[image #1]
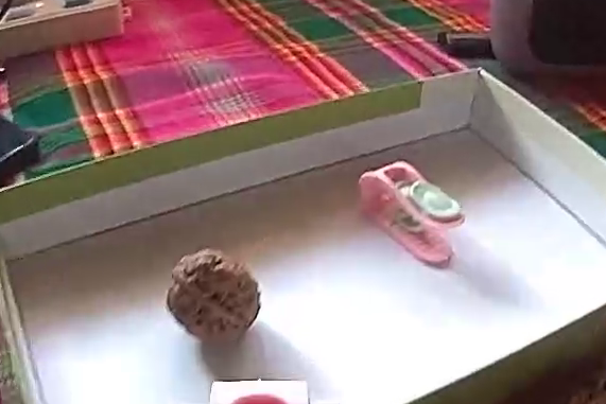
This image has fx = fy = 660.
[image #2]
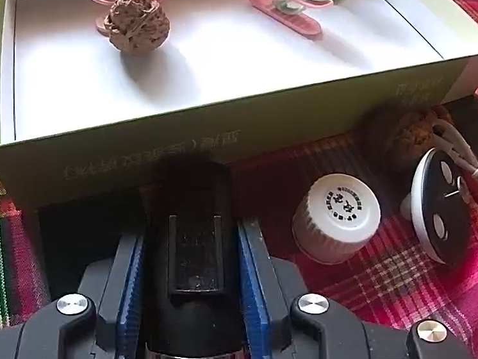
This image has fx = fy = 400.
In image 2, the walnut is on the left.
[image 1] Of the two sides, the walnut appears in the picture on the left.
